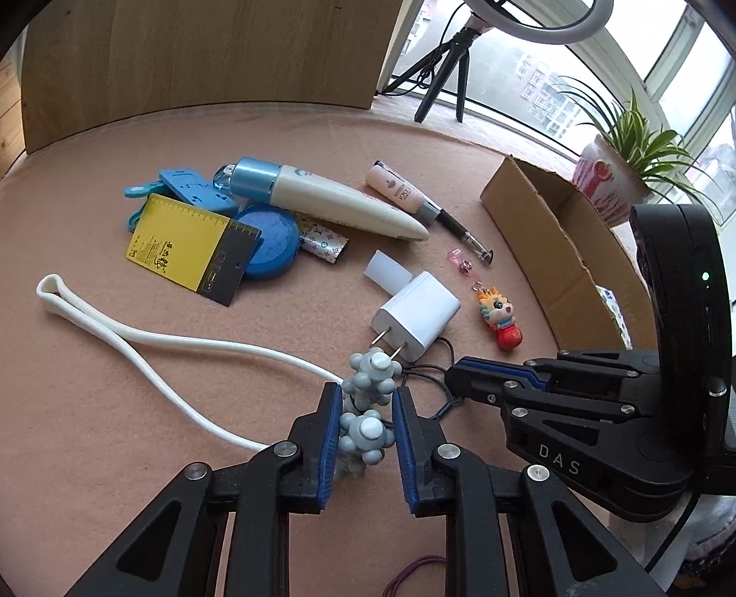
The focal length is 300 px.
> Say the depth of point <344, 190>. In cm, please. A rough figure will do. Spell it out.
nineteen centimetres
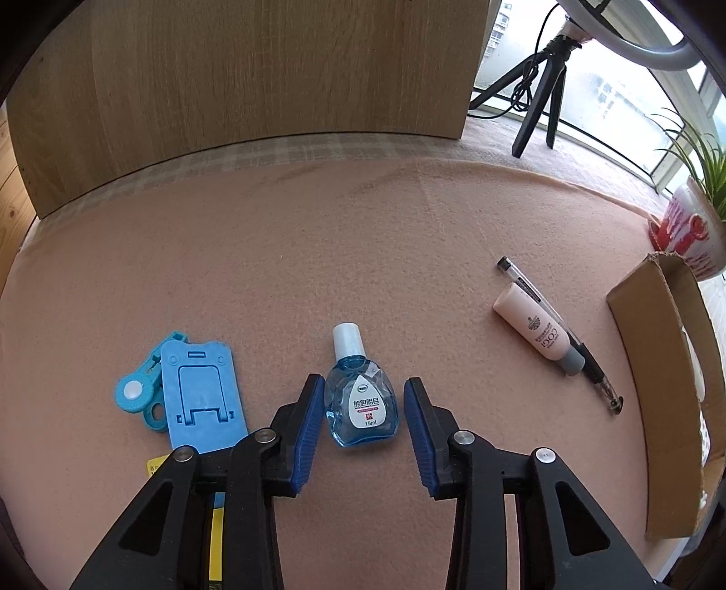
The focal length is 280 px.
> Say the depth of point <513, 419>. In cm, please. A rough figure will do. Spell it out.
thirteen centimetres
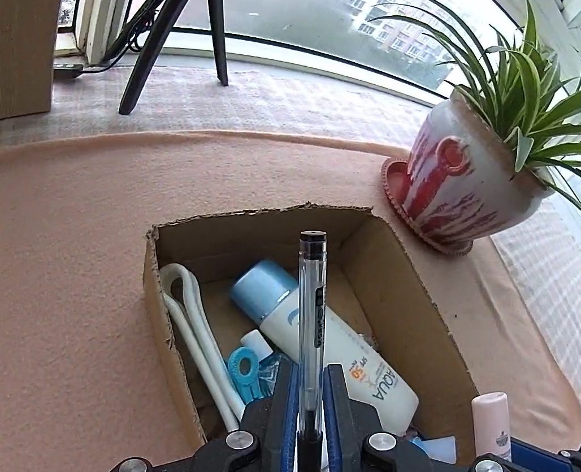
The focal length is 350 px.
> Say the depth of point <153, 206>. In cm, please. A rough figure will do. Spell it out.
twenty-five centimetres
